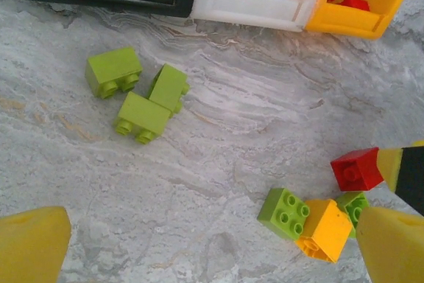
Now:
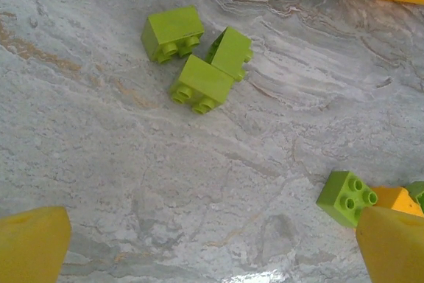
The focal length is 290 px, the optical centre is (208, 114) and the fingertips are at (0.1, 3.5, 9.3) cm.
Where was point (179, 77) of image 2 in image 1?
[119, 113]
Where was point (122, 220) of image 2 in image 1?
[68, 251]
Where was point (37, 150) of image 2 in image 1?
out of view
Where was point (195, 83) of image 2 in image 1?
[134, 117]
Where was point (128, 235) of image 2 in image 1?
[74, 265]
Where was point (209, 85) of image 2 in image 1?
[147, 118]
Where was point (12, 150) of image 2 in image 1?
out of view
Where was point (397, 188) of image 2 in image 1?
[327, 200]
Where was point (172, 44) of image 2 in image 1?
[112, 82]
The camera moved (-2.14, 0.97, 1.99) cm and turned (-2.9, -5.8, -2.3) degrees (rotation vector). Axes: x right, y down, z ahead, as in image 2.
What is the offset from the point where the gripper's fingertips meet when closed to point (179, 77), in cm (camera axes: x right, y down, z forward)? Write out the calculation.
Same point in image 1: (119, 113)
Lens distortion: small
With the camera's turn undone = (119, 113) rotated by (2.9, 5.8, 2.3) degrees = (151, 96)
Parallax in x = 151 - 179 = -28 px
Pixels from centre = 151 - 208 = -57 px
Depth = (focal length · move right - pixels from centre · move ahead) / parallax = (290 · (-2.14) - (-57) · 1.99) / (-28) = (-620.6 - (-113.43)) / (-28) = -507.17 / (-28) = 18.1 cm
Right of the camera = (x - centre x) · depth / focal length = (179 - 208) · 18.1 / 290 = -1.8 cm
Down from the camera = (y - centre y) · depth / focal length = (77 - 114) · 18.1 / 290 = -2.3 cm
Offset = (right, down, depth) - fingertips = (-1.8, -2.3, 18.1) - (0.1, 3.5, 9.3) = (-1.9, -5.8, 8.8) cm
Between the fingers? no
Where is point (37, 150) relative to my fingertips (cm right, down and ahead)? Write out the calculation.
Same point in image 1: out of view, so can't triangulate
Depth by eye ≈ 16.6 cm
Right of the camera ≈ -10.0 cm
Down from the camera ≈ 2.1 cm
Offset = (right, down, depth) - fingertips = (-10.0, 2.1, 16.6) - (0.1, 3.5, 9.3) = (-10.1, -1.4, 7.3) cm
Between the fingers? no
